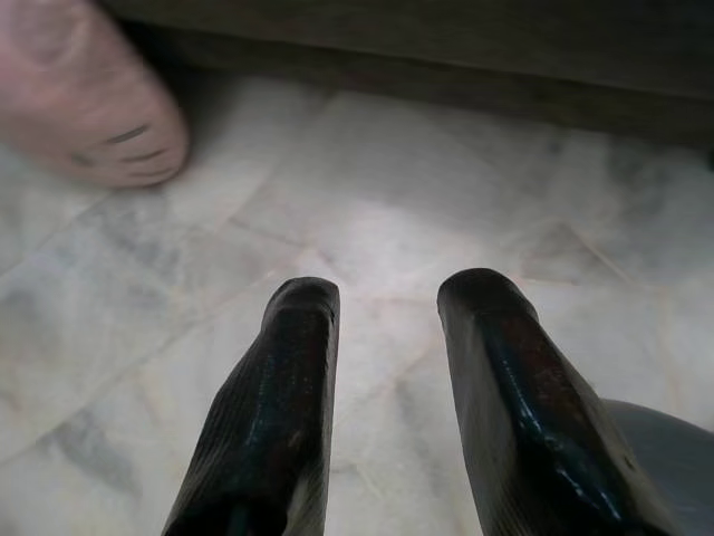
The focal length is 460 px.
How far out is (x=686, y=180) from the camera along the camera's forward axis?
640 mm

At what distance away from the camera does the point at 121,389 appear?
29.84 inches

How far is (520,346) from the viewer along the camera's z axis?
0.215 feet

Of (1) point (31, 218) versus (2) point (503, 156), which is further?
(1) point (31, 218)

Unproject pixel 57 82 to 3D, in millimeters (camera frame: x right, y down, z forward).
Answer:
(-385, -233, 568)

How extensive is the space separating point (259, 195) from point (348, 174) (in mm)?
155

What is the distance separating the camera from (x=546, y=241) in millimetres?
646

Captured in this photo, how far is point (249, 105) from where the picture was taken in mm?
806

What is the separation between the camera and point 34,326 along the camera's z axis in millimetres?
819

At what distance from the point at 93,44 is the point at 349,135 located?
15.05 inches

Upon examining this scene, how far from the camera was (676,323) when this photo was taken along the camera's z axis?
0.587 meters

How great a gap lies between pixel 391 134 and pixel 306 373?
746mm

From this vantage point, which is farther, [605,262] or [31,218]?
[31,218]

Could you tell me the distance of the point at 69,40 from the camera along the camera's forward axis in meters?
0.534

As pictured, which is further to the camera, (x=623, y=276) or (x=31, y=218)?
(x=31, y=218)

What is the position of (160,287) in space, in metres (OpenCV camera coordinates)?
(-0.344, 0.035, 0.768)

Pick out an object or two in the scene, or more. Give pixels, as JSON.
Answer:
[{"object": "marble floor", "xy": [368, 213]}]

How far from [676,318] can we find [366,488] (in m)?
0.471
